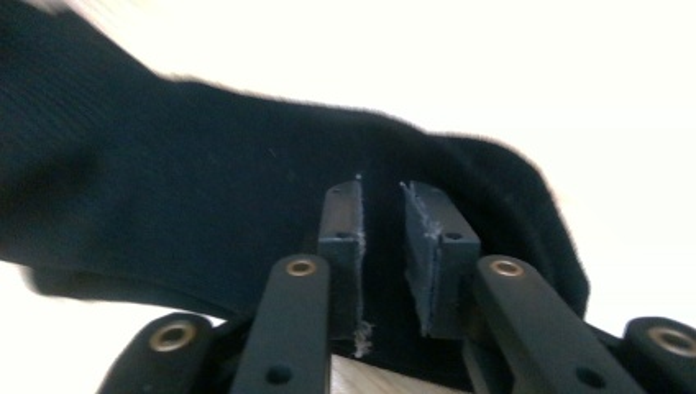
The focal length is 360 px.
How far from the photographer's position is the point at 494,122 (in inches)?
5.37

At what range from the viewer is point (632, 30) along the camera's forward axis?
0.485 ft

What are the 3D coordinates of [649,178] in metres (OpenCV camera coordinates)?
(0.105, -0.006, 0.123)

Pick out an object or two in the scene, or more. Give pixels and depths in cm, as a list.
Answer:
- cloth [164,187]: 13.1 cm

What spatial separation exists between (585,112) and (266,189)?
4.84 inches

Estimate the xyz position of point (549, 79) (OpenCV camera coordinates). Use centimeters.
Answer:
(8.1, -4.7, 14.2)

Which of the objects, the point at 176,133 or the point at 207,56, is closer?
the point at 176,133

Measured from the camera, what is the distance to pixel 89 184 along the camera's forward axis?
12.8 centimetres

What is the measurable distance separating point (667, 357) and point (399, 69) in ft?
0.41

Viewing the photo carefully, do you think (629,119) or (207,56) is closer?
(629,119)

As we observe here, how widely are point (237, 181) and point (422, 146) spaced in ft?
0.22

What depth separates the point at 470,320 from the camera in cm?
7.3

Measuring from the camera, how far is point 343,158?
0.399 feet

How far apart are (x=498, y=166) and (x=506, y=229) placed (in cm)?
1.9

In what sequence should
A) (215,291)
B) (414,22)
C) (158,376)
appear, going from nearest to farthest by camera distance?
(158,376)
(215,291)
(414,22)

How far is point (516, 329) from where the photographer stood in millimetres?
56

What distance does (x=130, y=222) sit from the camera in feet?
0.41

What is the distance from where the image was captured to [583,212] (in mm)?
121
